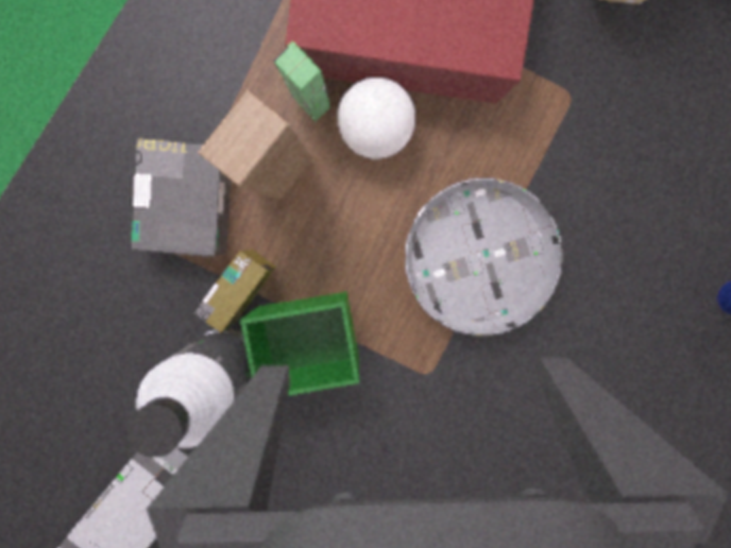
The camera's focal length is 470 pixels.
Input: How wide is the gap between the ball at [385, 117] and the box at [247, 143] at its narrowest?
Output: Approximately 2.8 cm
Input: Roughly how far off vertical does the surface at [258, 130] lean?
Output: Approximately 90 degrees
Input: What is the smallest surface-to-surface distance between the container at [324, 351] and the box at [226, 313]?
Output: Approximately 0.8 cm
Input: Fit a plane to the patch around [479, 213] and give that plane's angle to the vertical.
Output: Approximately 90 degrees
